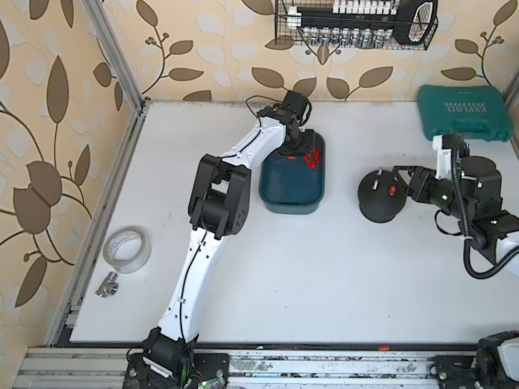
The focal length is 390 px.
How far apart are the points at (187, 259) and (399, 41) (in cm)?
65.6
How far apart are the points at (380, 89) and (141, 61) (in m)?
0.741
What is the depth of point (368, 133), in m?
1.167
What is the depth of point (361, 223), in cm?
98.1
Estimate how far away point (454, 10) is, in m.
1.015
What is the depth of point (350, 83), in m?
1.224
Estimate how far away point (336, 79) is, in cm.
121.3
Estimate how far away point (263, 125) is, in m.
0.788
